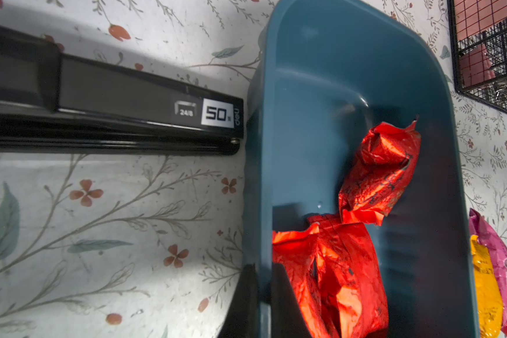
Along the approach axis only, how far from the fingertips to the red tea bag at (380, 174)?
71 millimeters
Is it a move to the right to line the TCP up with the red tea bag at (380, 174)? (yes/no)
yes
